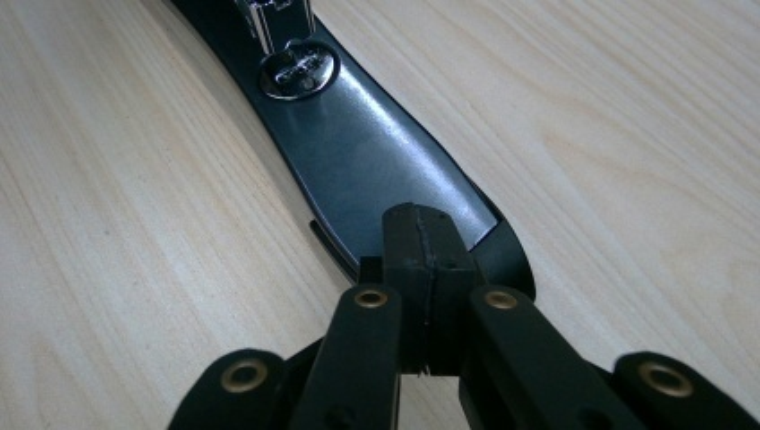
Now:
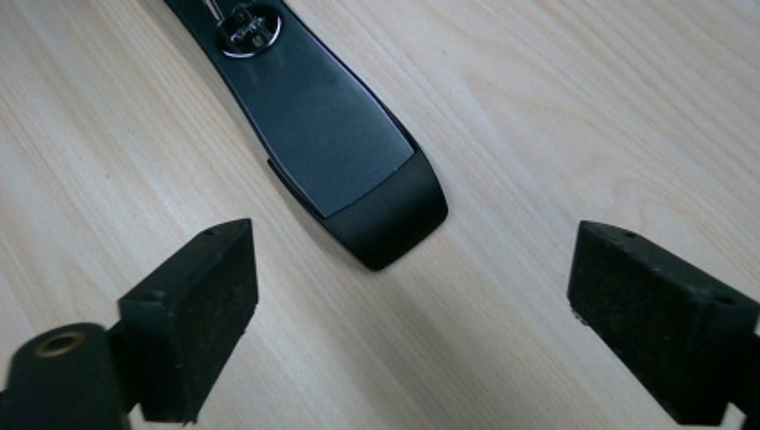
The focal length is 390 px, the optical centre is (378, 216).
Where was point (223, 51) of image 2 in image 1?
[265, 91]
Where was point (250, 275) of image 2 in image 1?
on the gripper
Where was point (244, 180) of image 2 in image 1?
[278, 244]
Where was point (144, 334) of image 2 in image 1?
on the gripper
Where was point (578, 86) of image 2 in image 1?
[669, 151]
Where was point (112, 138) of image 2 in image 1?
[117, 186]
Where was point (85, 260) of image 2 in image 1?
[63, 341]
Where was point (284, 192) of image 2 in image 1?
[327, 262]
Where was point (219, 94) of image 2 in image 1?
[253, 140]
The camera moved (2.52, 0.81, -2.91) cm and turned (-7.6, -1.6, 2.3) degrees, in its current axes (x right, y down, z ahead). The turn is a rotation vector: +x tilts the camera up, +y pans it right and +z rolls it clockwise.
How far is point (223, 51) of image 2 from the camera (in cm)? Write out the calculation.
Same point in image 1: (265, 91)
Lens distortion: small
Without the rotation = (265, 91) rotated by (7.6, 1.6, -2.3) degrees = (265, 37)
Shift in x = 265 − 223 = 42 px
Pixels from centre = 265 − 378 = -113 px
Depth = (focal length × move right − pixels from centre × move ahead) / shift = (390 × 2.52 − (-113) × (-2.91)) / 42 = (982.8 − 328.83) / 42 = 653.97 / 42 = 15.6 cm
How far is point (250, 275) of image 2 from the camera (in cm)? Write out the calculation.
Same point in image 1: it moves with the camera, so can't triangulate
Depth by eye ≈ 9.2 cm
